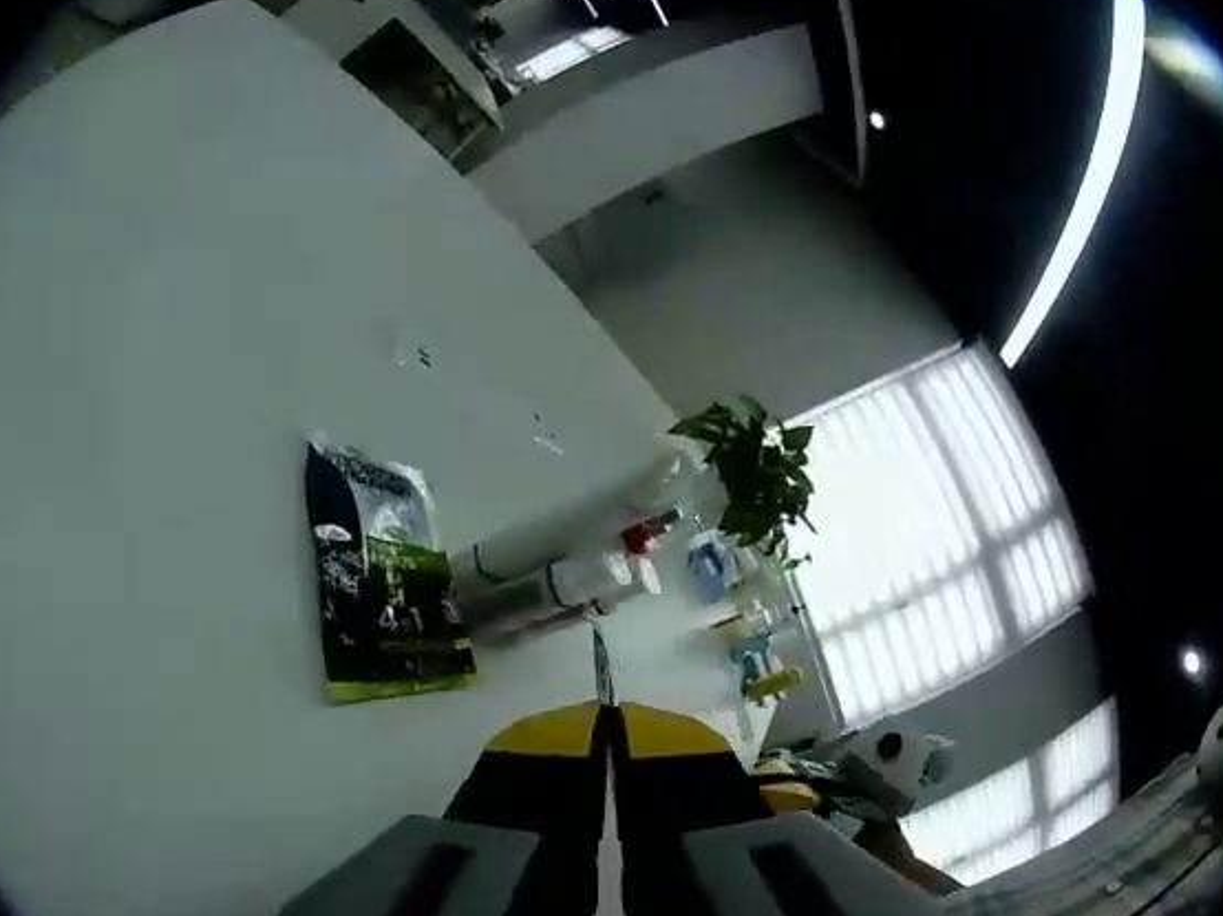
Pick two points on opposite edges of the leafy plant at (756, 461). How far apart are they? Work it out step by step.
True size ≈ 31.2 cm
Edge pixels: (731, 410), (788, 524)
Apparent size = √((788 − 731)² + (524 − 410)²) = 127 px
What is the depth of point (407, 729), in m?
0.221
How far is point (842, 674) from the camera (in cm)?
205.2
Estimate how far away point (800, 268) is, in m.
2.509
